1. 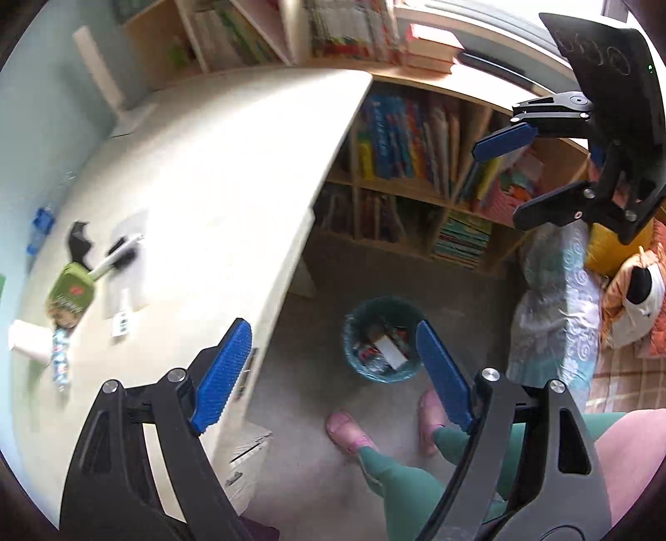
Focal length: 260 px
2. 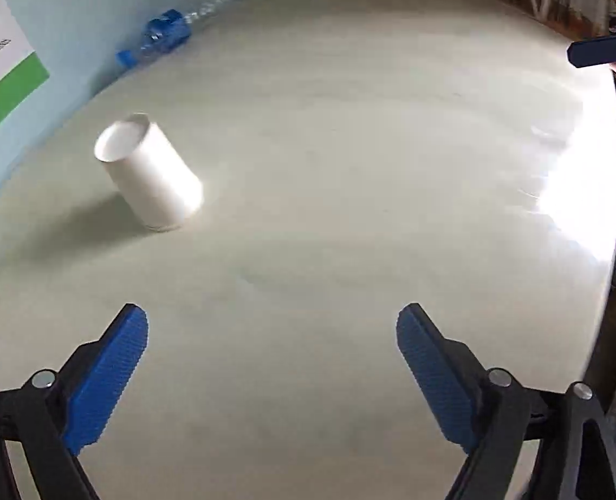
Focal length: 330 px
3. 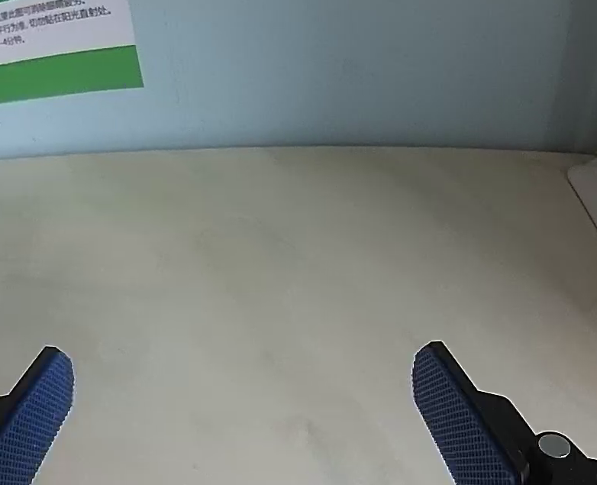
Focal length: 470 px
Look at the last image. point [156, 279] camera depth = 370 mm
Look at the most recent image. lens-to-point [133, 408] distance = 283 mm
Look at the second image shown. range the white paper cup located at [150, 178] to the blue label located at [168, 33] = 322 mm
